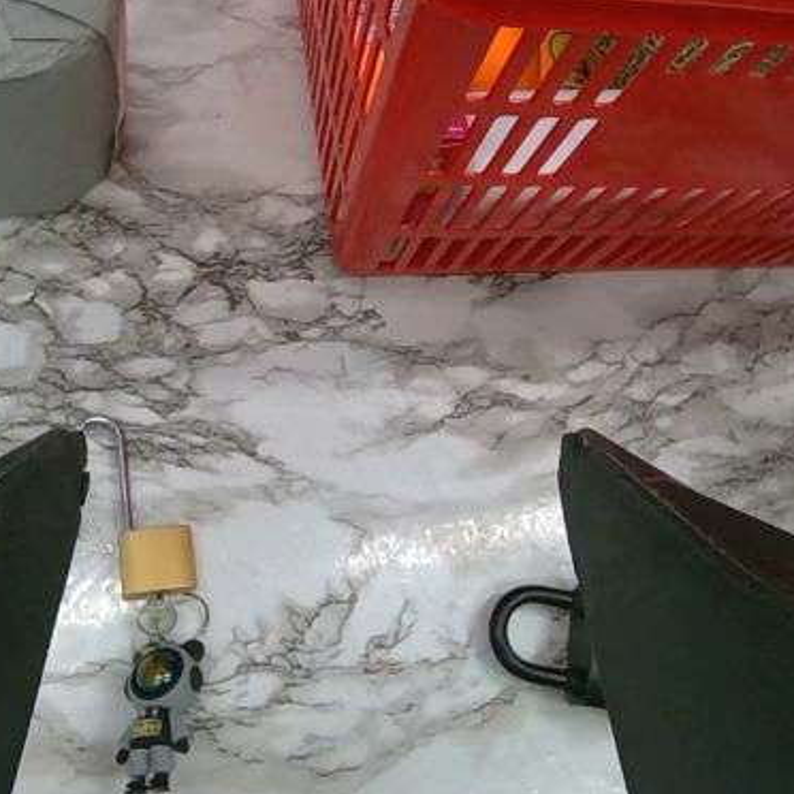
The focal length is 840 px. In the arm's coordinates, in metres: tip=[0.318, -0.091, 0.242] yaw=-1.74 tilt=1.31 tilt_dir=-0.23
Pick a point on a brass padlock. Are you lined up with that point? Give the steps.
Brass padlock: pixel (159, 564)
Where the gripper would land, going straight down: (212, 605)
Error right in the image ≈ -0.023 m
Error up in the image ≈ 0.014 m
Image right, in the arm's axes = (cos(yaw), sin(yaw)) = (cos(-1.74), sin(-1.74)) = (-0.168, -0.986)
Image up, in the arm's axes = (-sin(yaw), cos(yaw)) = (0.986, -0.168)
Move = error right × image right + error up × image up = -0.023 × (-0.168, -0.986) + 0.014 × (0.986, -0.168) = (0.018, 0.020) m
Goal = tip + move = (0.318, -0.091) + (0.018, 0.020) = (0.336, -0.071) m
Length of the move = √(0.018² + 0.020²) = 0.027 m
Lined up (within 0.02 m)? 0.027 ≥ 0.02, so no
